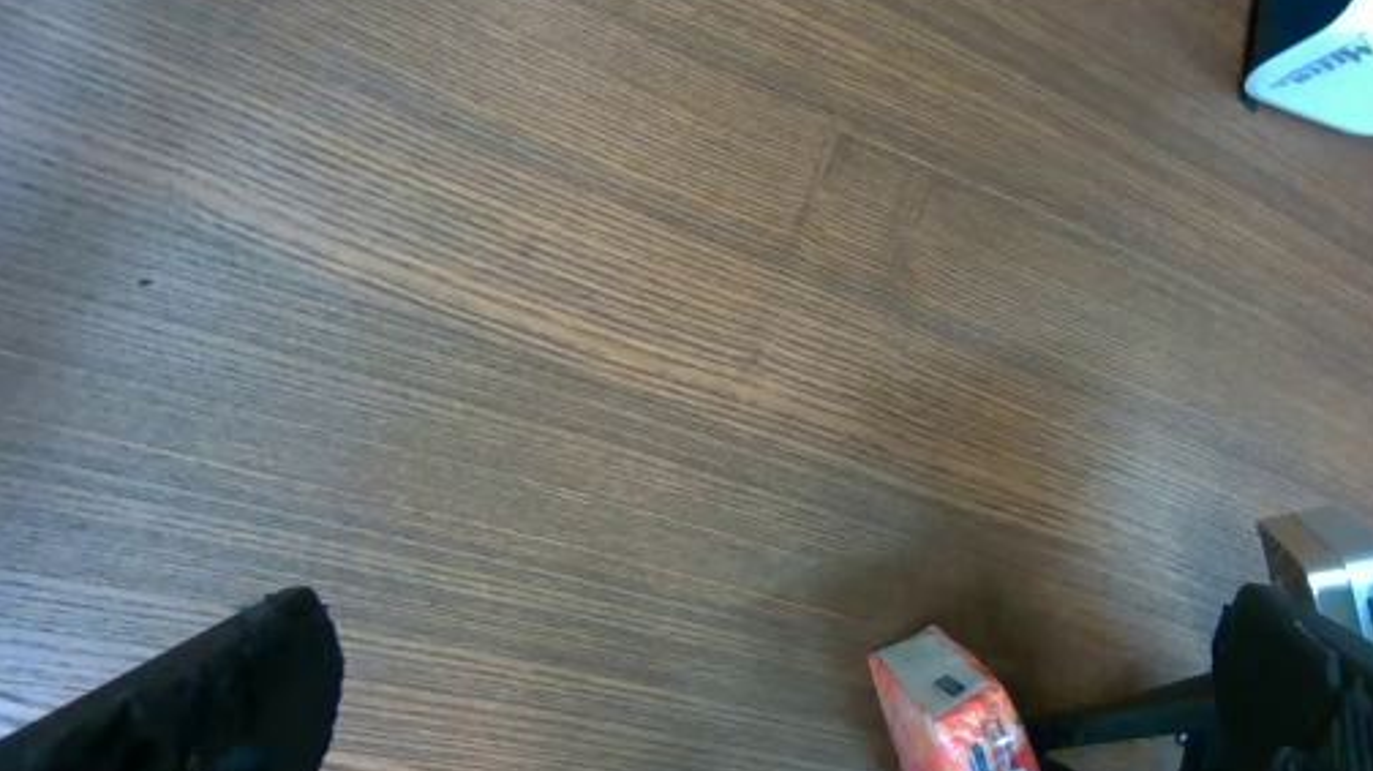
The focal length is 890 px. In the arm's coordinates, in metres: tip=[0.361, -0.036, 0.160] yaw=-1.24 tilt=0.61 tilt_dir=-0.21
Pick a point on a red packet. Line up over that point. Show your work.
Red packet: pixel (971, 769)
Going straight down, the gripper lands at: (578, 469)
Gap right in the image ≈ 0.105 m
Gap up in the image ≈ -0.083 m
Image right, in the arm's axes = (cos(yaw), sin(yaw)) = (cos(-1.24), sin(-1.24)) = (0.325, -0.946)
Image up, in the arm's axes = (-sin(yaw), cos(yaw)) = (0.946, 0.325)
Move = gap right × image right + gap up × image up = 0.105 × (0.325, -0.946) + (-0.083) × (0.946, 0.325) = (-0.044, -0.126) m
Goal = tip + move = (0.361, -0.036) + (-0.044, -0.126) = (0.317, -0.162) m
Distance to move = √((-0.044)² + (-0.126)²) = 0.133 m
Lined up already (within 0.02 m)? 0.133 ≥ 0.02, so no
